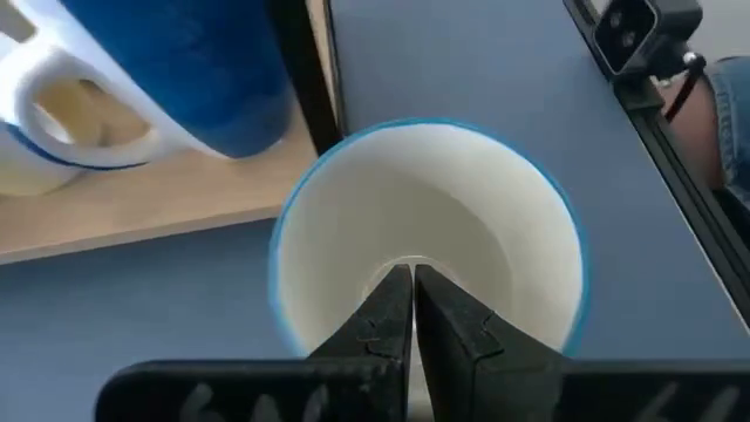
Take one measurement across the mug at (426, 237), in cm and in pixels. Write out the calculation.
True span ≈ 9.1 cm
Opposite edges: (272, 239), (581, 235)
Span in the image = sqrt((581 - 272)^2 + (239 - 235)^2) = 309 px
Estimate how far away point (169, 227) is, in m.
0.180
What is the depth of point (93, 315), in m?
0.207
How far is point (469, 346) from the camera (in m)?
0.062
